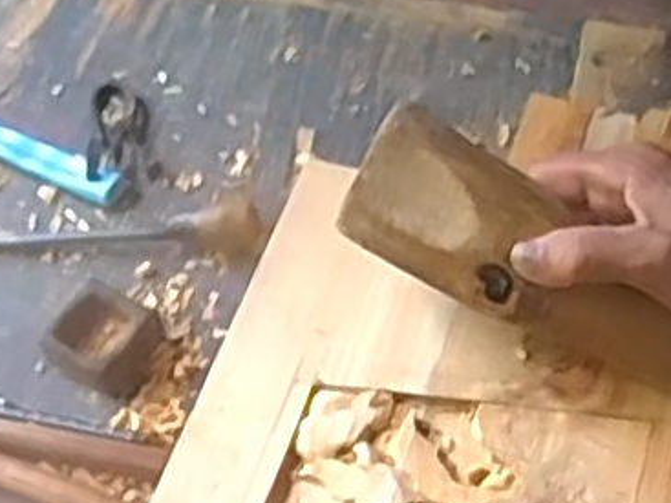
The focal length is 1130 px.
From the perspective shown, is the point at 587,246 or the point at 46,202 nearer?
the point at 587,246

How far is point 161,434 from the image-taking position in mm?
595

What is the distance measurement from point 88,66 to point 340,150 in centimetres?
17.5

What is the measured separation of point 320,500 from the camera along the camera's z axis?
51.3 cm

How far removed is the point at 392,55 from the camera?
0.743 meters

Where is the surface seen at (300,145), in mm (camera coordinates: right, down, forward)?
(-20, -64, 710)

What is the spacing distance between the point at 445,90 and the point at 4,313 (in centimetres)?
29.9

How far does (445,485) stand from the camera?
50.7 cm

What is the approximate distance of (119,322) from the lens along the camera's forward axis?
0.613 metres

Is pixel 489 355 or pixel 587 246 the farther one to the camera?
pixel 489 355

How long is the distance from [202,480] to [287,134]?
263 mm

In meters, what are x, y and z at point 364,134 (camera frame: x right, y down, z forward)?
(0.019, -0.071, 0.713)

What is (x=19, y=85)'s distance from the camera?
746 mm

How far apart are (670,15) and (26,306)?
1003mm

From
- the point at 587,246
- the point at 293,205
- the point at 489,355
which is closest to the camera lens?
the point at 587,246

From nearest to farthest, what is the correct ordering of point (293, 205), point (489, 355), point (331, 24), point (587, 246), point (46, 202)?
point (587, 246) → point (489, 355) → point (293, 205) → point (46, 202) → point (331, 24)

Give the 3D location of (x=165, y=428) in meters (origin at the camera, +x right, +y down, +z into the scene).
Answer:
(-0.089, 0.094, 0.597)

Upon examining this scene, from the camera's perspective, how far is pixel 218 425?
0.540 m

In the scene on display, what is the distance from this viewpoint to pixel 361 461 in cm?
51.9

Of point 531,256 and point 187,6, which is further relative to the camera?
point 187,6

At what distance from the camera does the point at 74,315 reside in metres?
0.615

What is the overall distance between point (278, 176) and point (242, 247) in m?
0.064

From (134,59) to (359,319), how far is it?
285mm
